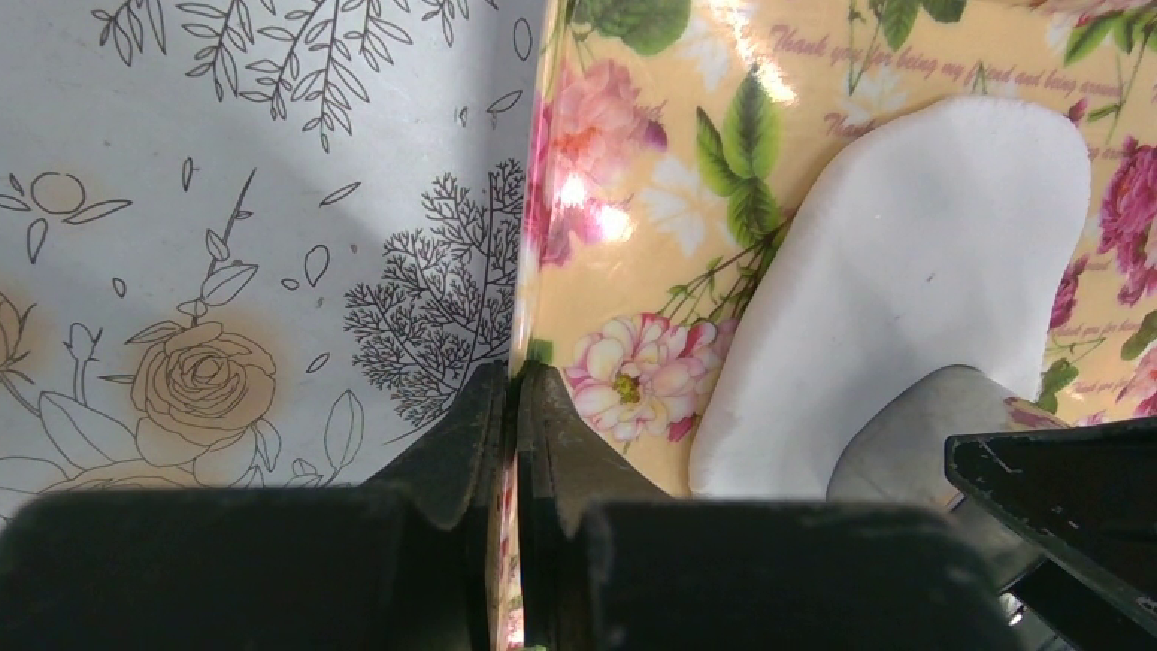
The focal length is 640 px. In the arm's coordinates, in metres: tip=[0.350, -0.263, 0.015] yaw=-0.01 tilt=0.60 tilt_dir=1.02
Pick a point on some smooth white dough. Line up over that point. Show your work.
Smooth white dough: pixel (912, 276)
Where the gripper would land: (514, 375)
Error right in the picture ≈ 0.103 m
Error up in the picture ≈ 0.018 m
Picture right, in the arm's axes = (cos(yaw), sin(yaw)) = (cos(-0.01), sin(-0.01)) = (1.000, -0.010)
Picture up, in the arm's axes = (-sin(yaw), cos(yaw)) = (0.010, 1.000)
Move = error right * picture right + error up * picture up = 0.103 * (1.000, -0.010) + 0.018 * (0.010, 1.000) = (0.103, 0.017) m
New position = tip + move = (0.350, -0.263) + (0.103, 0.017) = (0.453, -0.246) m
Length of the move = sqrt(0.103^2 + 0.017^2) = 0.104 m
Lined up before moving (within 0.02 m)? 0.104 >= 0.02, so no
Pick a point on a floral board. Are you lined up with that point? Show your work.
Floral board: pixel (745, 45)
Where the gripper would land: (514, 375)
Error right in the picture ≈ 0.050 m
Error up in the picture ≈ 0.073 m
Picture right, in the arm's axes = (cos(yaw), sin(yaw)) = (cos(-0.01), sin(-0.01)) = (1.000, -0.010)
Picture up, in the arm's axes = (-sin(yaw), cos(yaw)) = (0.010, 1.000)
Move = error right * picture right + error up * picture up = 0.050 * (1.000, -0.010) + 0.073 * (0.010, 1.000) = (0.051, 0.072) m
New position = tip + move = (0.350, -0.263) + (0.051, 0.072) = (0.401, -0.191) m
Length of the move = sqrt(0.051^2 + 0.072^2) = 0.088 m
Lined up (within 0.02 m)? 0.088 >= 0.02, so no
